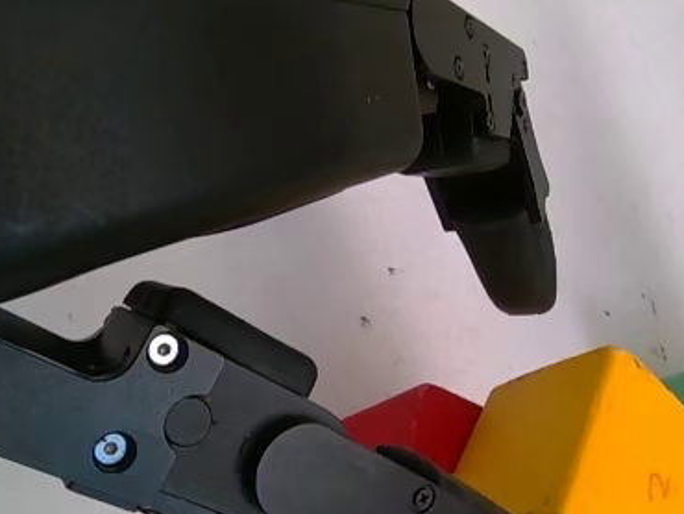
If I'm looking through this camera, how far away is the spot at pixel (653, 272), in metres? ~0.363 metres
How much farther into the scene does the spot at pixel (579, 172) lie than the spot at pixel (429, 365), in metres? ~0.100 metres
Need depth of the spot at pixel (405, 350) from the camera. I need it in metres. ~0.256 metres
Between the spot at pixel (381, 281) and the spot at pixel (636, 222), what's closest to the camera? The spot at pixel (381, 281)
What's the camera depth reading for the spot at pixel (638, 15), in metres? ~0.460 metres
